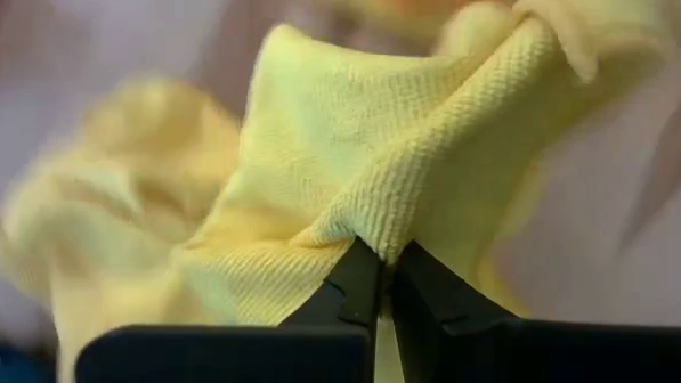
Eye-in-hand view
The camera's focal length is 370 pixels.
Estimate the camera's range to the yellow towel seen at (x=375, y=228). I need it in centimetres.
Answer:
9
Distance to the surface at (x=48, y=329) exceeds distance to the surface at (x=479, y=295) by how much (centimetres)?
Answer:
17
What is the direct line distance between the surface at (x=278, y=288) and the yellow towel seen at (x=375, y=228) (centimetres)?
Answer:
4
Identify the one closer to the camera: the surface at (x=19, y=315) or the surface at (x=439, y=230).
Answer:
surface at (x=439, y=230)
Find the real distance, not the image one, between the surface at (x=321, y=105) and the surface at (x=479, y=295). I need it in centimetres.
Answer:
8
If I'm looking through this camera, how far away is the surface at (x=512, y=270) (centimetres)?
Answer:
21
How far does the camera sit from the surface at (x=278, y=288) (centimetres)?
Answer:
11
